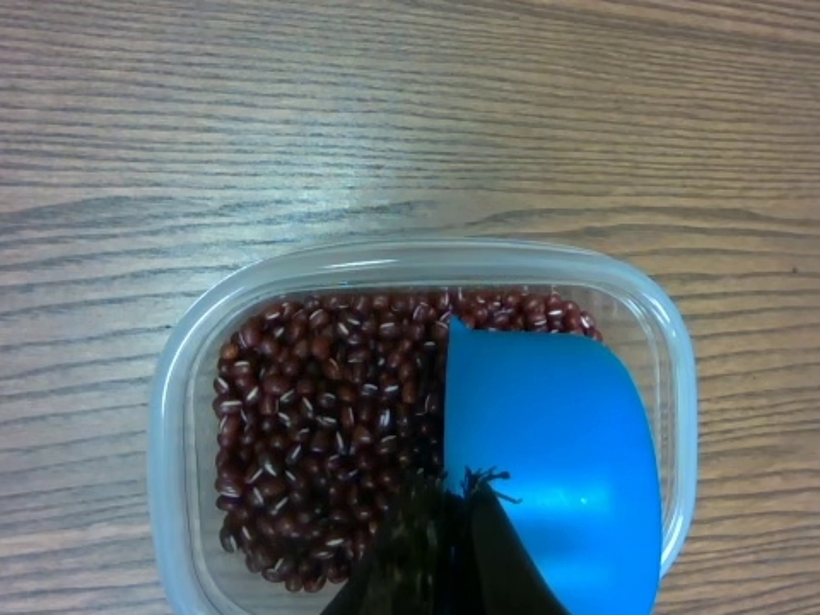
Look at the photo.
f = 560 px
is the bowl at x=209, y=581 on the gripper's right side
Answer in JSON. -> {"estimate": false}
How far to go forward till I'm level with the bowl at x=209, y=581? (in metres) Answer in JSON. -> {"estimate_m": 0.029}
